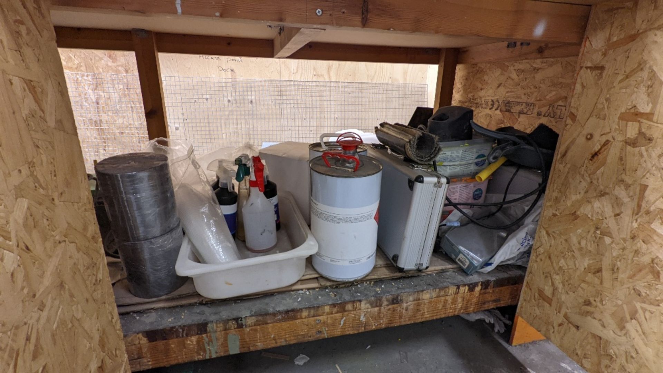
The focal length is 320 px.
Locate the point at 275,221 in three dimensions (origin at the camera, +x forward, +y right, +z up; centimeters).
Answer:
(104, -18, -11)

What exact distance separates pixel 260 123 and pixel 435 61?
1406 millimetres

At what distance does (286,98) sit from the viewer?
261cm

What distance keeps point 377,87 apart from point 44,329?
2586mm

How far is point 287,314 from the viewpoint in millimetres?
871

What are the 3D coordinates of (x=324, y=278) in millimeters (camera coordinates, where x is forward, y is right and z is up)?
(989, -22, -281)

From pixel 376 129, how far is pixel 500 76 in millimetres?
807

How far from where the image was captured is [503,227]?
111cm

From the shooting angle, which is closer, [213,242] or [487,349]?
[213,242]

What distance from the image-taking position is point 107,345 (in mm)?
655

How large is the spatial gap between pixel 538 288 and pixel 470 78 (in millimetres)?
1264

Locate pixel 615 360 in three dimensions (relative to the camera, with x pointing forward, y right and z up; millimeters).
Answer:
(789, 693, -426)

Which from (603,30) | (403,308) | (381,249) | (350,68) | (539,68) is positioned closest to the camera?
(603,30)

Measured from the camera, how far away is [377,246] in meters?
1.18

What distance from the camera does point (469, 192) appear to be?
120 centimetres

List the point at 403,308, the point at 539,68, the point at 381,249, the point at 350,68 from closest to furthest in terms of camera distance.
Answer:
the point at 403,308 < the point at 381,249 < the point at 539,68 < the point at 350,68

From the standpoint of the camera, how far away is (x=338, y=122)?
270cm

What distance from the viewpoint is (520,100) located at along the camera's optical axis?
152 cm

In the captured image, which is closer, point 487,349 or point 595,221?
point 595,221

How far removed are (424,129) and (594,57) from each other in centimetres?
56

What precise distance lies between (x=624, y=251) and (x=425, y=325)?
2.33ft

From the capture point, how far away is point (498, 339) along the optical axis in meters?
1.19

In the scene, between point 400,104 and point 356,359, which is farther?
point 400,104
